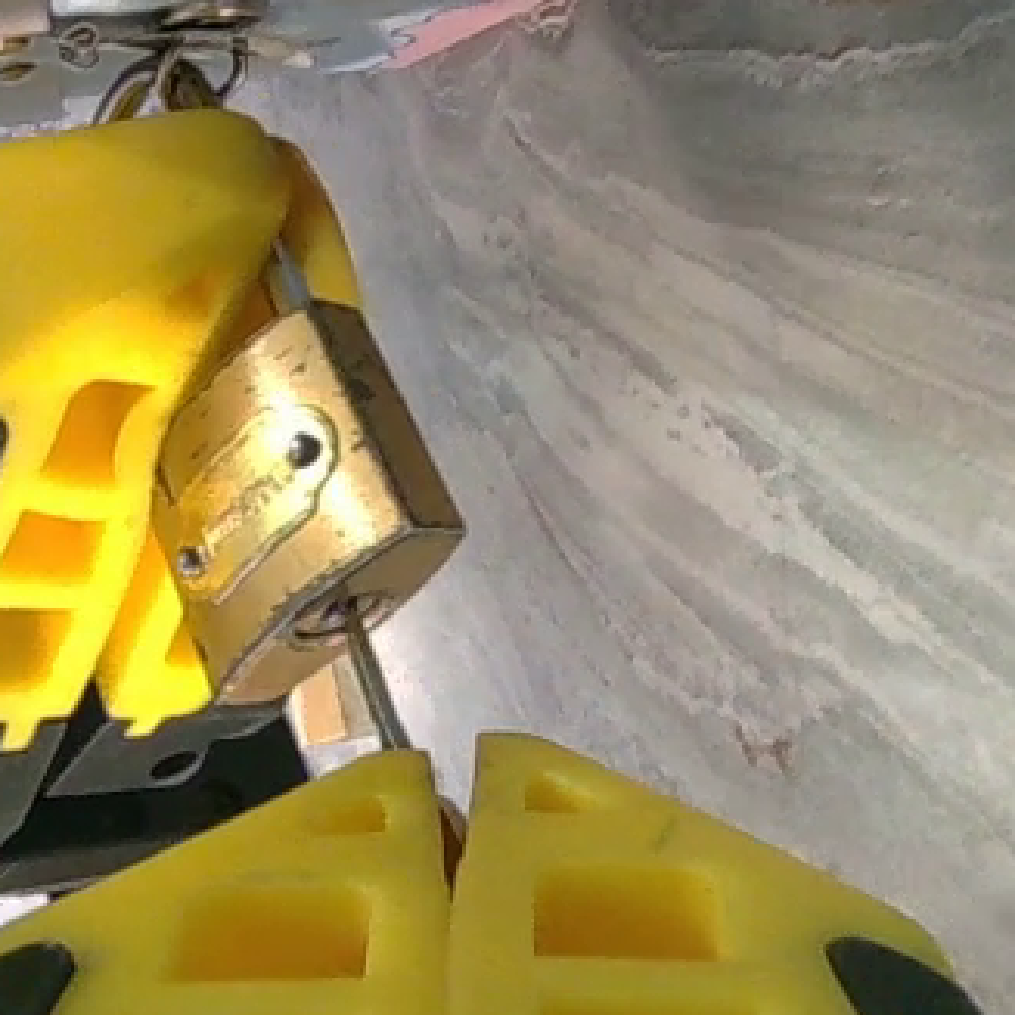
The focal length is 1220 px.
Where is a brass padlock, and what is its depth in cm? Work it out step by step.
Location: (302, 504)
Endpoints: (221, 366), (346, 622)
Size in pixels = √((346 - 221)² + (622 - 366)²) = 285 px
True size ≈ 2.7 cm
Depth = focal length × true size / size in pixels = 1220 × 2.7 / 285 = 11.6 cm
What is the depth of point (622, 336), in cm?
14.5
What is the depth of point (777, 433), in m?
0.114
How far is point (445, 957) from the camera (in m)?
0.063
